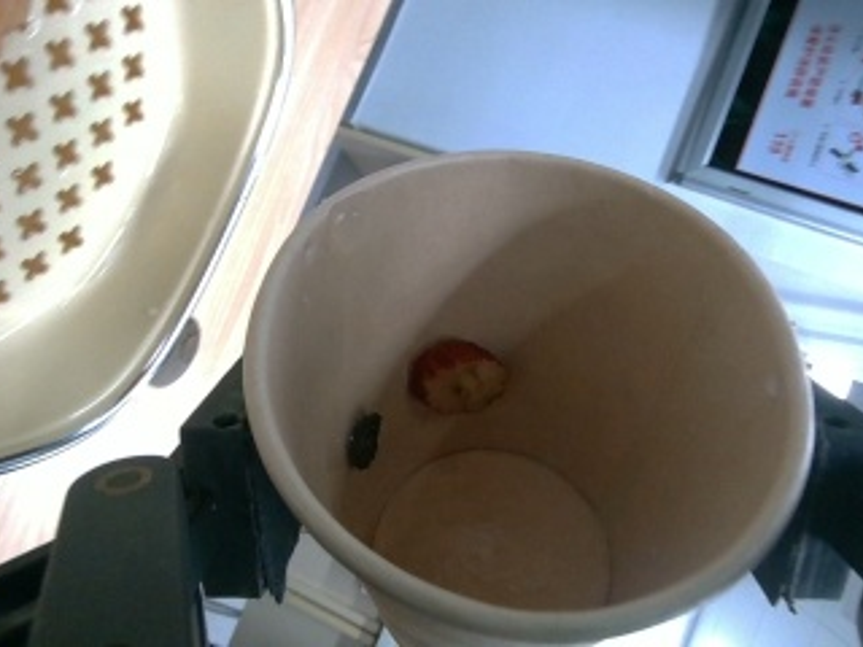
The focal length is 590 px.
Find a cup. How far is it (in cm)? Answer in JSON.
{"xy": [548, 518], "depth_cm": 13.8}
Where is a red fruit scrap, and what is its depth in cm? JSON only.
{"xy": [457, 378], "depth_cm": 13.3}
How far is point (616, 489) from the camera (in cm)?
12.6
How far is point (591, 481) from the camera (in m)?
0.14
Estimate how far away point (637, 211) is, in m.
0.09
